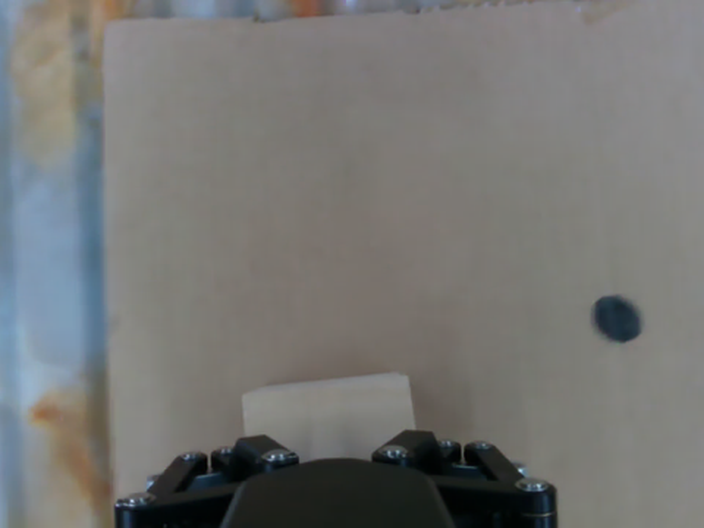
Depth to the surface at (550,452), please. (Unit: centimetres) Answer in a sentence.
By my estimate, the surface at (550,452) is 29.5 cm from the camera.
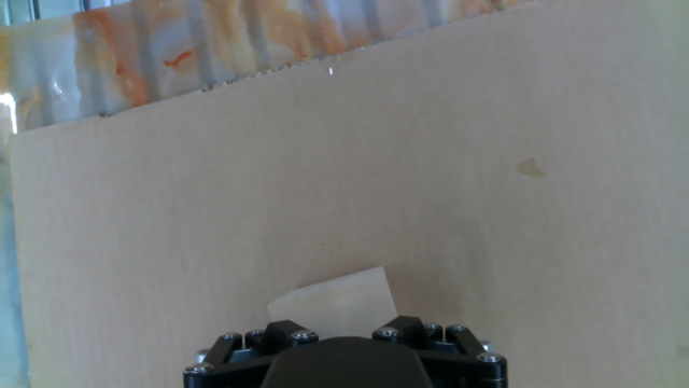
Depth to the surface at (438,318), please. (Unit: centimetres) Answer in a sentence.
By my estimate, the surface at (438,318) is 29.4 cm from the camera.
